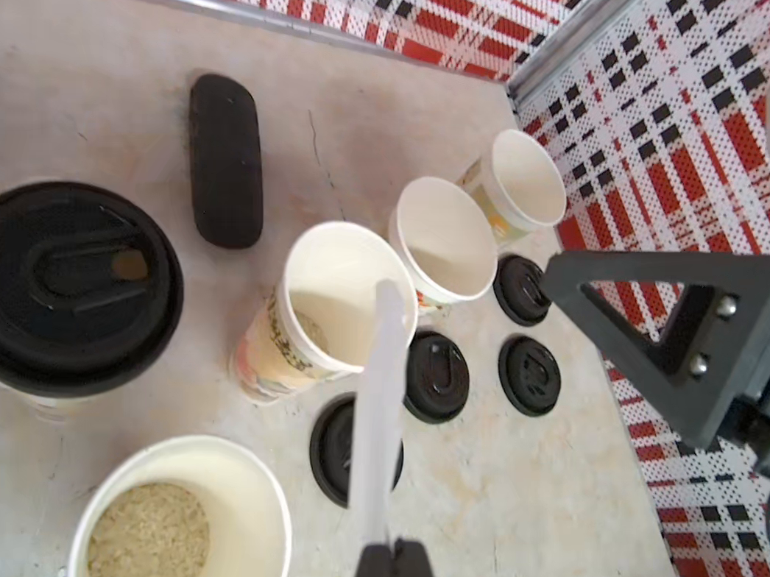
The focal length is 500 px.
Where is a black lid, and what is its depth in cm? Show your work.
Location: (60, 270)
Endpoints: (62, 182), (62, 397)
Apparent span = 397 - 182 = 215 px
Real span ≈ 8.5 cm
Depth = focal length * real span / apparent span = 500 * 8.5 / 215 = 19.8 cm
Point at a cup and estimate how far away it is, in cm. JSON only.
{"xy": [305, 341], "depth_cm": 26.7}
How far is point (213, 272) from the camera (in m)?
0.430
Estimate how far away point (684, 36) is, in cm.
64.3
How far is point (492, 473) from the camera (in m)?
0.515
